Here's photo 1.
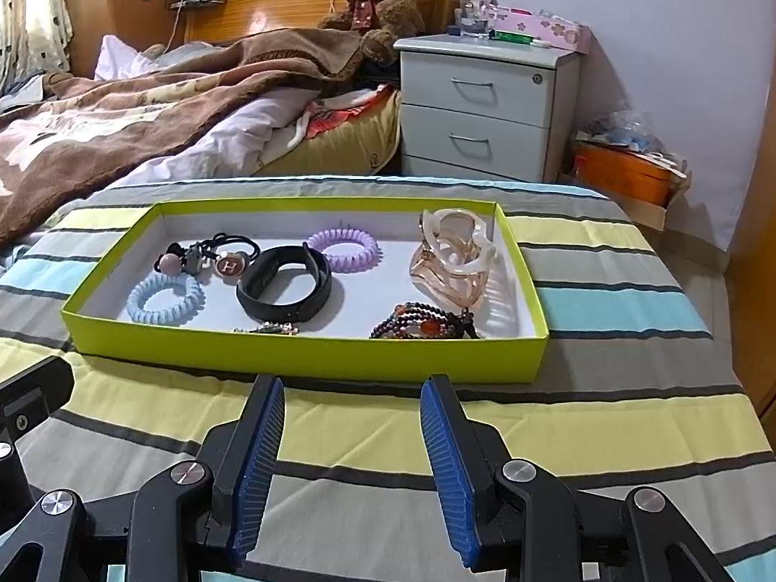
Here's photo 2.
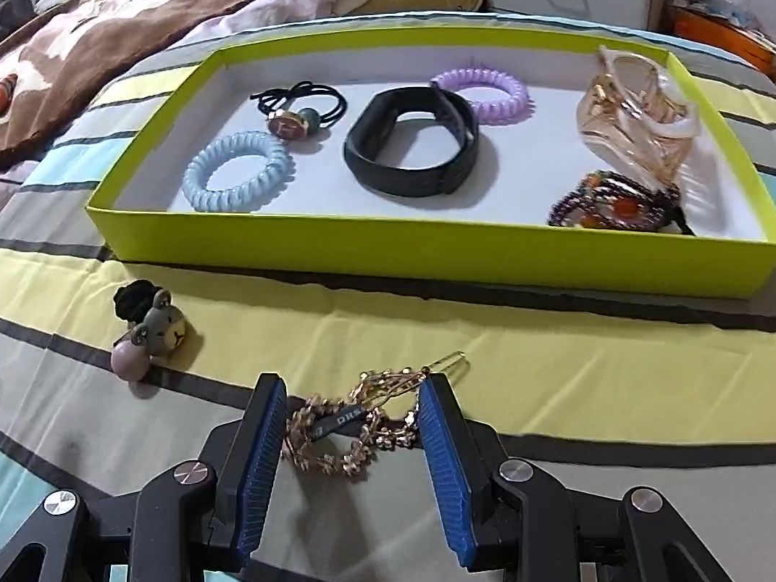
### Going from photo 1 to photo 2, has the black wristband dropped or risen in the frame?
risen

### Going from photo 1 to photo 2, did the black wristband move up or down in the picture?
up

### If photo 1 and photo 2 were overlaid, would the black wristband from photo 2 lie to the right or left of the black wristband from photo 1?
right

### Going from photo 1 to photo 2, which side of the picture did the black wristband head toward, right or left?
right

